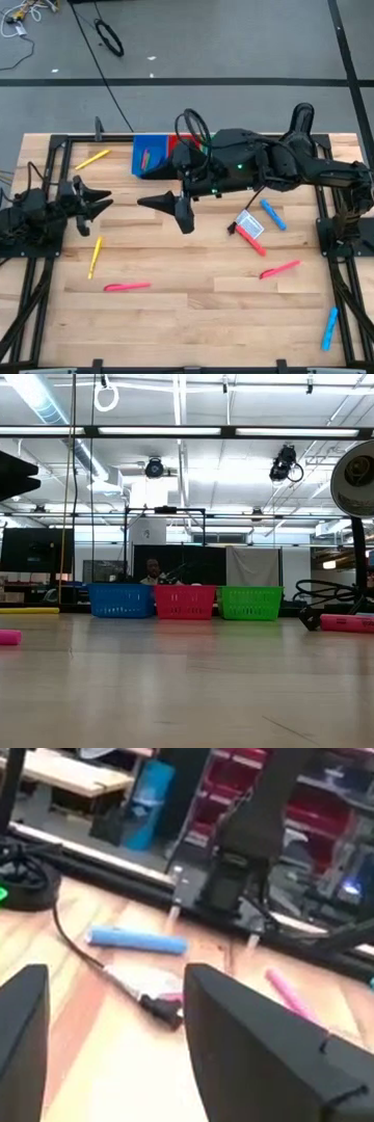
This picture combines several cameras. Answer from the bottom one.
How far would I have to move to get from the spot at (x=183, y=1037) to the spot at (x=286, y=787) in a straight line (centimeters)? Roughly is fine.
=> approx. 35 cm
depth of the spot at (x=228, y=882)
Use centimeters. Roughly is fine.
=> approx. 77 cm
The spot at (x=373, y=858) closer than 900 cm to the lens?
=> yep
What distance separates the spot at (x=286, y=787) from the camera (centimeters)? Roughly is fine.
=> approx. 68 cm
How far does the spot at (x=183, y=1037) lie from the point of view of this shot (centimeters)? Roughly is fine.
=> approx. 49 cm
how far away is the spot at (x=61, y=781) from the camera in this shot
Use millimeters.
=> approx. 1881 mm
